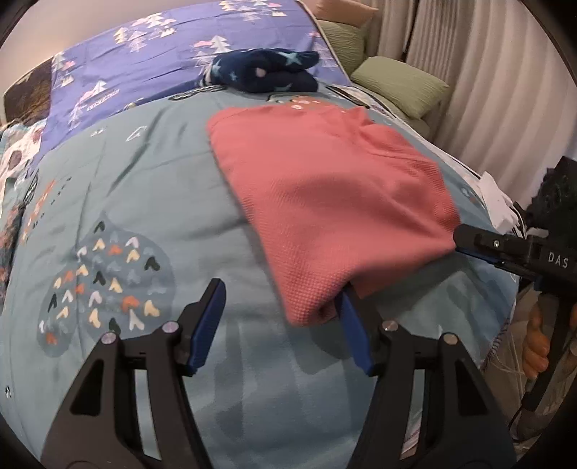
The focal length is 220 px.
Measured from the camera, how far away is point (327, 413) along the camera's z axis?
0.095m

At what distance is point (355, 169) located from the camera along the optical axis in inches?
6.24

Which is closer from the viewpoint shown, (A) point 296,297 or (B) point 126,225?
(A) point 296,297

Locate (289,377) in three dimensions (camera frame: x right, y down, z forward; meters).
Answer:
(0.006, 0.087, 0.110)

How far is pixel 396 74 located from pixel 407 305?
1.194 metres

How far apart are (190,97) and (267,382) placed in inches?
20.19

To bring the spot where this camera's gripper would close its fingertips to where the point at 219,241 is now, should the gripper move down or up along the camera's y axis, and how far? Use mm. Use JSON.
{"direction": "up", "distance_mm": 26}

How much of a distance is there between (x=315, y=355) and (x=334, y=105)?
0.444 meters

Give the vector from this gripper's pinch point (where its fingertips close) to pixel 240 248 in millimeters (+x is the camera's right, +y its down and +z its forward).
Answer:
(-28, -21, 29)

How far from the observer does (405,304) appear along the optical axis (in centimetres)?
14.3

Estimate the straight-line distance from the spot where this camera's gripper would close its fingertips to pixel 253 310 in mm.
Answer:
23

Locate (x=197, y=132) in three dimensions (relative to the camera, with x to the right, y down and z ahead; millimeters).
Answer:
(-117, -138, 281)

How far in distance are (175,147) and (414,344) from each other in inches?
12.03

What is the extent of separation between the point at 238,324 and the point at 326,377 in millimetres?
64

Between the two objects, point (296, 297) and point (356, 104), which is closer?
point (296, 297)

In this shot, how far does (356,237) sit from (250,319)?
8.2 centimetres

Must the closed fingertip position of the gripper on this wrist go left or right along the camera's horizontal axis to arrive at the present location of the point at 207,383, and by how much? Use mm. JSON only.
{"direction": "left", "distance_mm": 42}

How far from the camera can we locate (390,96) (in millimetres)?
845

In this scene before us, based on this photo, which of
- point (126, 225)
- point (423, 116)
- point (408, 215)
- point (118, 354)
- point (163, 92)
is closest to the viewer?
point (118, 354)

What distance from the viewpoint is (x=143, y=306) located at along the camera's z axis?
0.127m

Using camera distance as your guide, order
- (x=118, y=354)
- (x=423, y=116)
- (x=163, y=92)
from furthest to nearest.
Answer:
1. (x=423, y=116)
2. (x=163, y=92)
3. (x=118, y=354)

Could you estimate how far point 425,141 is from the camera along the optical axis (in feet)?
1.781

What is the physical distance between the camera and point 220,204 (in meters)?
0.186

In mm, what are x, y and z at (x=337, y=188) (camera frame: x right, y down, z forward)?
(38, -27, 142)

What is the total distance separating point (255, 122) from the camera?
9.18 inches

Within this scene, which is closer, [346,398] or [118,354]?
[118,354]

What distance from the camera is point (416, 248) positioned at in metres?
0.136
